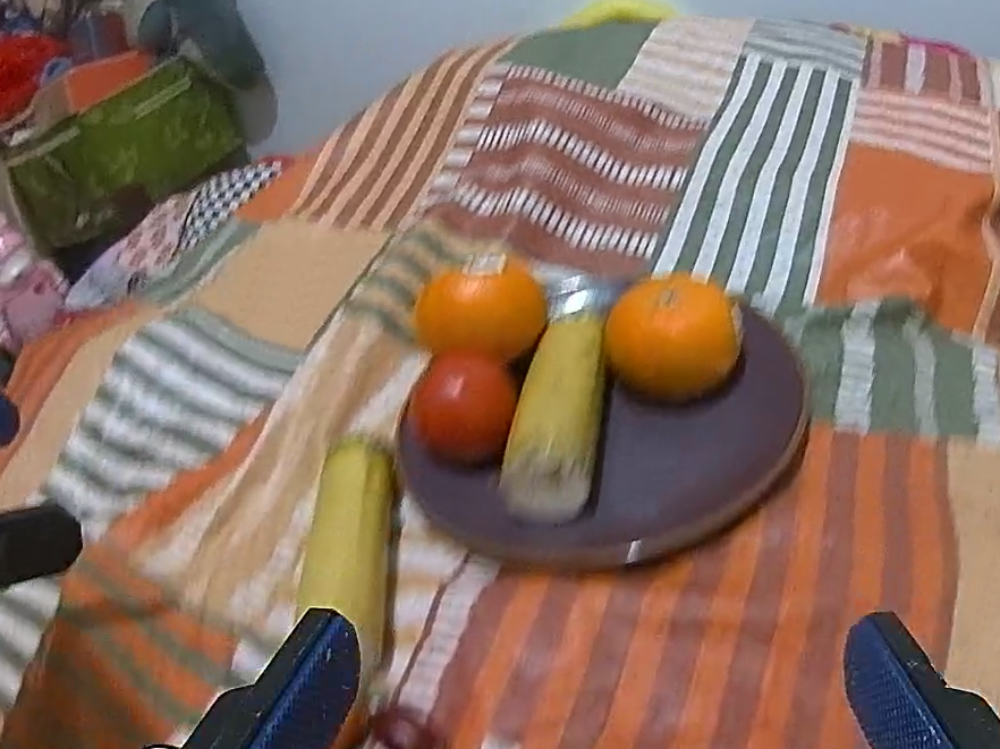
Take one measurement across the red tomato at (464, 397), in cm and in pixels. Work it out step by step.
Actual size ~ 5.0 cm
Opposite edges: (446, 460), (477, 352)
Apparent size = sqrt((477 - 446)**2 + (460 - 352)**2) = 112 px
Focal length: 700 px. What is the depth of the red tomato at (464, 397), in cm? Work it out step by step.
Depth = focal length * actual size / apparent size = 700 * 5.0 / 112 = 31.2 cm
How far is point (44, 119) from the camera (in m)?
1.01
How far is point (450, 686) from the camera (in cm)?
23.0
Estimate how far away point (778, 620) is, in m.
0.23
